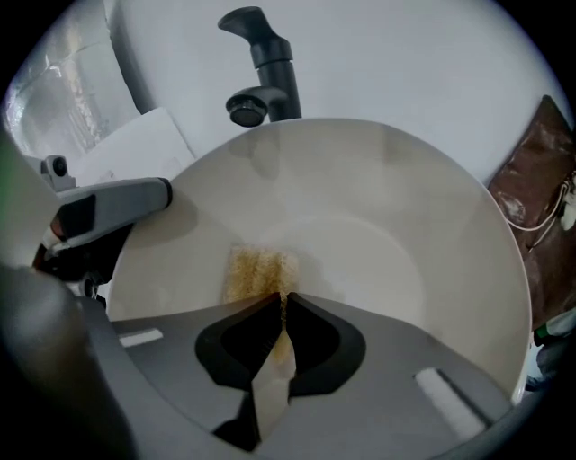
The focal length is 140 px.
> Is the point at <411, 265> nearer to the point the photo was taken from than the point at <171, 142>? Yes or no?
Yes.
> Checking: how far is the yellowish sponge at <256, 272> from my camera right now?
I'd say 4.5 inches.
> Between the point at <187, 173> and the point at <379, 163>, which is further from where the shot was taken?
the point at <379, 163>
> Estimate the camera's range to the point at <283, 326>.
4.0 inches, roughly.
